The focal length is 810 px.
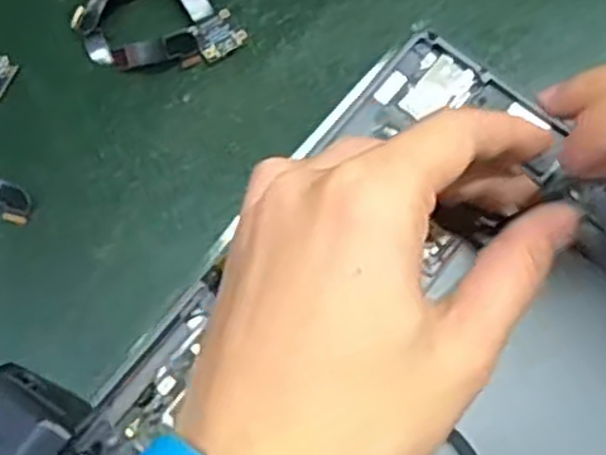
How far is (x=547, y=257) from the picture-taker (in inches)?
9.76

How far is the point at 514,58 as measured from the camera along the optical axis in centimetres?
34.6

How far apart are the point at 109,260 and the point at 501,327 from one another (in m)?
0.16

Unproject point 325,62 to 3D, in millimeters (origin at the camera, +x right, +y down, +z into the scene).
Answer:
(9, -71, 344)

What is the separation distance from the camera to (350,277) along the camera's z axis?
201 mm

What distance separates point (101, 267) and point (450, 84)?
152mm

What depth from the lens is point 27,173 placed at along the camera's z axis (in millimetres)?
323

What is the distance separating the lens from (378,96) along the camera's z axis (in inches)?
12.26

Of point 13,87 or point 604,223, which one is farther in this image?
point 13,87

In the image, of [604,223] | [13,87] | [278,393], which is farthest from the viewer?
[13,87]

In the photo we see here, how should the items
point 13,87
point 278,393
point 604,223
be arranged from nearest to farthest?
point 278,393, point 604,223, point 13,87

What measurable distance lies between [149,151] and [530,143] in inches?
6.04

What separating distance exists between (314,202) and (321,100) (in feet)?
0.45

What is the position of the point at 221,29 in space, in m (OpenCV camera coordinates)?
(-0.035, -0.084, 0.340)

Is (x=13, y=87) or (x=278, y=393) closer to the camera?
(x=278, y=393)

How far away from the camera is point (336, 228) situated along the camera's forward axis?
0.665 feet

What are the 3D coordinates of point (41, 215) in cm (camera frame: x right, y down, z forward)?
(-10.4, -0.5, 31.9)

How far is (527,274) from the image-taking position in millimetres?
241

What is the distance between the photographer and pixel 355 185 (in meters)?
0.20

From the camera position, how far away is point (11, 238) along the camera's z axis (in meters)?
0.32

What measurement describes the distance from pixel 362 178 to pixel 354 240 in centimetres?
1.6

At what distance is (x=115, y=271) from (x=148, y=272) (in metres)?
0.01
